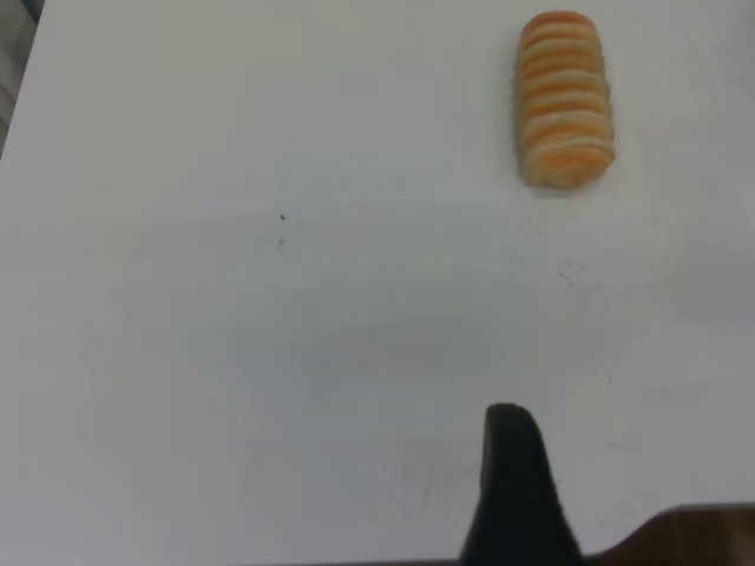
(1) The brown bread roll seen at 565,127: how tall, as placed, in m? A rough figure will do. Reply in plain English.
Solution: It stands 0.04 m high.
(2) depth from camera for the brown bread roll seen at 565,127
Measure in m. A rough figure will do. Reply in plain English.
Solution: About 0.48 m from the camera.
